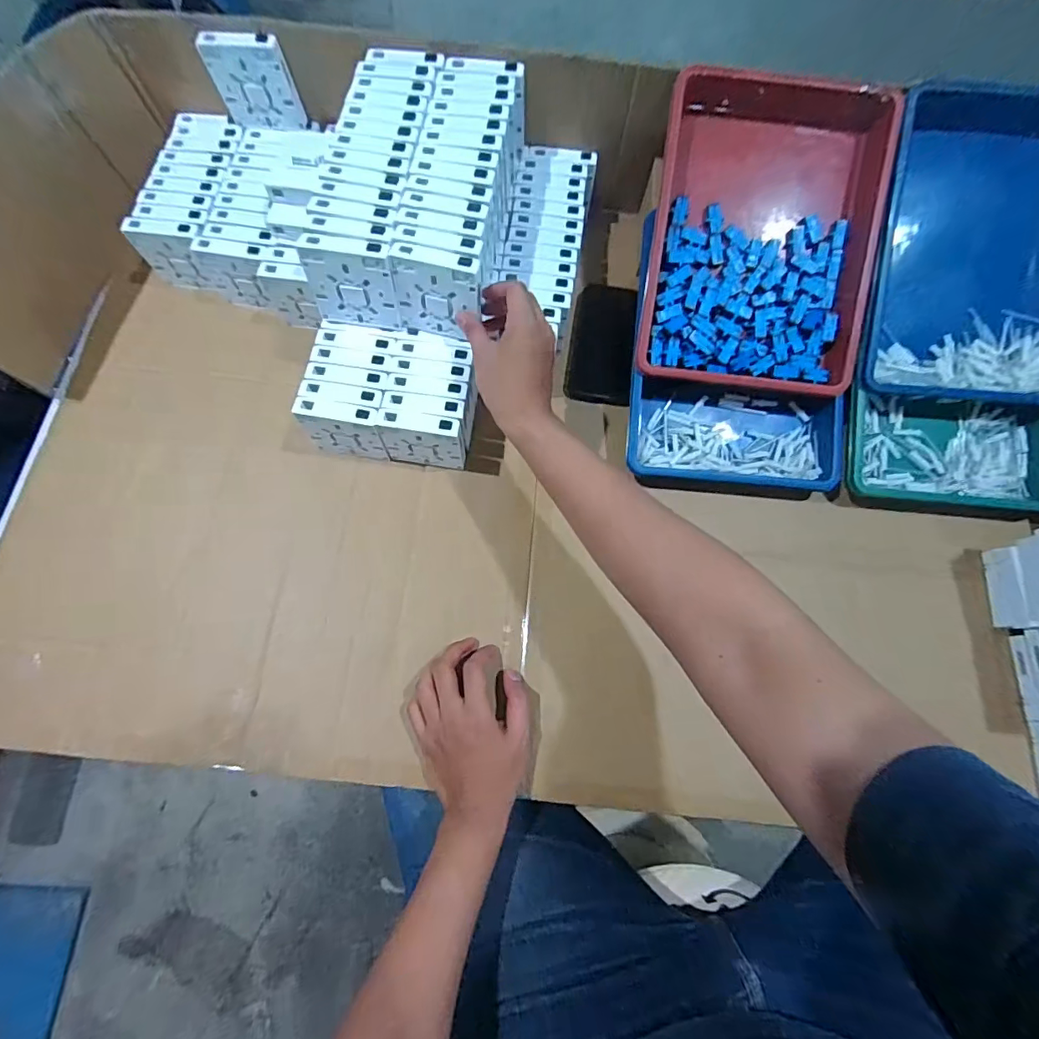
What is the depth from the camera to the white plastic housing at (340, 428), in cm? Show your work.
Edge pixels: (297, 396), (388, 459)
Physical size across the view ≈ 12.3 cm
Apparent size = √((388 - 297)² + (459 - 396)²) = 111 px
Focal length ≈ 490 px
Distance = focal length × physical size / apparent size = 490 × 12.3 / 111 = 54.3 cm
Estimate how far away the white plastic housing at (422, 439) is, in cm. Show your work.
Edge pixels: (378, 433), (468, 446)
Physical size across the view ≈ 10.1 cm
Apparent size = √((468 - 378)² + (446 - 433)²) = 91 px
Distance = focal length × physical size / apparent size = 490 × 10.1 / 91 = 54.4 cm
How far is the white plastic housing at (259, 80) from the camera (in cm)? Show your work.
Edge pixels: (197, 34), (308, 127)
Physical size across the view ≈ 16.8 cm
Apparent size = √((308 - 197)² + (127 - 34)²) = 145 px
Distance = focal length × physical size / apparent size = 490 × 16.8 / 145 = 56.8 cm
